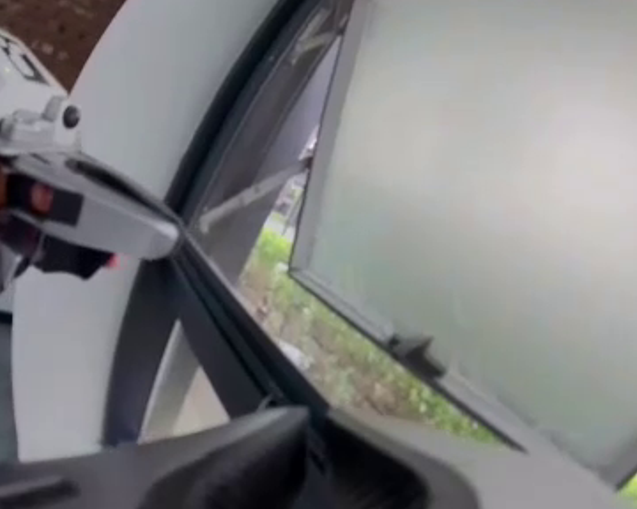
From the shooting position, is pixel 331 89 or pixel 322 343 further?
pixel 322 343

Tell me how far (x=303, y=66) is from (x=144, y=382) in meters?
0.88

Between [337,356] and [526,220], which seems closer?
[526,220]

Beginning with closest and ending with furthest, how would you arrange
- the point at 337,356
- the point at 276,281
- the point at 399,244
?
the point at 399,244 → the point at 337,356 → the point at 276,281

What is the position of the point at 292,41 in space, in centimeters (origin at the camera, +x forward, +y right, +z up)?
(46.9, -5.0, 43.4)

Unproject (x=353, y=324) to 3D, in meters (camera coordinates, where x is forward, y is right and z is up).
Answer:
(0.547, 0.074, -0.147)

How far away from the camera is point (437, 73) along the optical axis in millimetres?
432

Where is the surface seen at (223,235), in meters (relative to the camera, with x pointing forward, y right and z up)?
(0.591, -0.216, 0.045)

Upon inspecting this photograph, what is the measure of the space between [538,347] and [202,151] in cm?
67.4

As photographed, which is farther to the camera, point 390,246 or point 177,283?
point 390,246

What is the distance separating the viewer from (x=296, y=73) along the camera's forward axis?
52.3 cm

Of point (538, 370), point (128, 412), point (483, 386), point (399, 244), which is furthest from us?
point (128, 412)

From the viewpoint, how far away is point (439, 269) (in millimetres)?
448

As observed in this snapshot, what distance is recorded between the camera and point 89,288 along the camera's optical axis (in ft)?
1.51

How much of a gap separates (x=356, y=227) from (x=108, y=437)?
0.94 meters

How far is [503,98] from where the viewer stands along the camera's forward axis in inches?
13.86

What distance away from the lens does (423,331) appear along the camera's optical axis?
46.5 centimetres

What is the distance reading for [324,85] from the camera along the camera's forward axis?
593 millimetres

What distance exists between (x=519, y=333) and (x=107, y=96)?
789mm

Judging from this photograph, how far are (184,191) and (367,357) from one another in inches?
54.87

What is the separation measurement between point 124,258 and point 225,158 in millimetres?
306

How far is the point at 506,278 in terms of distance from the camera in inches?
14.26

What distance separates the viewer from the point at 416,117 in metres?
0.47
